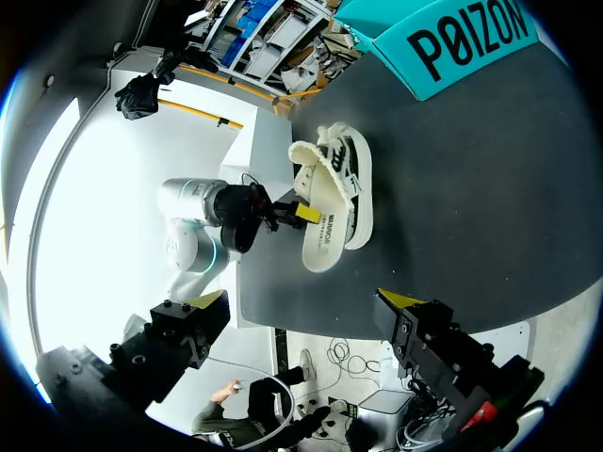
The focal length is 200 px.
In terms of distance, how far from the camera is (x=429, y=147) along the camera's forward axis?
9.99 inches

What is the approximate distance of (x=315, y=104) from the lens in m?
0.55

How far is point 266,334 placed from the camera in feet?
5.29

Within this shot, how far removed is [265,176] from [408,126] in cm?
35.7

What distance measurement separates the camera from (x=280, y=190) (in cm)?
56.4

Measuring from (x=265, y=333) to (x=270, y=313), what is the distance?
1.34 m

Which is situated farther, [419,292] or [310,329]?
[310,329]

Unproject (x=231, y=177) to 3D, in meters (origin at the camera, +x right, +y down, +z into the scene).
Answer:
(-0.321, -0.206, 0.829)

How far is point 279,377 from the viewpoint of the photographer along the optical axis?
112.5 cm

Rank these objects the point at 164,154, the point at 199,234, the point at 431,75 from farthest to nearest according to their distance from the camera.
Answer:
the point at 164,154, the point at 199,234, the point at 431,75

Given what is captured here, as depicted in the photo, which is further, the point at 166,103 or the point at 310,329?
the point at 166,103

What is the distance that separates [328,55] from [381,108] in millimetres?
1587

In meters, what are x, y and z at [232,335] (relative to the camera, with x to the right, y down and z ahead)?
(-0.609, 0.957, 1.428)

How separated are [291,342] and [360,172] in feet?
5.73

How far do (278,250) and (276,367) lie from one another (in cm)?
164.4

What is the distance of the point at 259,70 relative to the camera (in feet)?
5.59

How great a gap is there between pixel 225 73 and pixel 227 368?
122.39 inches

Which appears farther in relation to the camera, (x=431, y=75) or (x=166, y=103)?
(x=166, y=103)

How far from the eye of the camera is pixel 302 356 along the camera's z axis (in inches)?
54.40

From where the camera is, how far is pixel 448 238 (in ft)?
0.71

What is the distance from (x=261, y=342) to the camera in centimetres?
156.9

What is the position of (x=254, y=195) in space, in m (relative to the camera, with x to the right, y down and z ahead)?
(-0.078, -0.046, 0.311)

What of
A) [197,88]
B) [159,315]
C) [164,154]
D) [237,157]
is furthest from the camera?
[197,88]
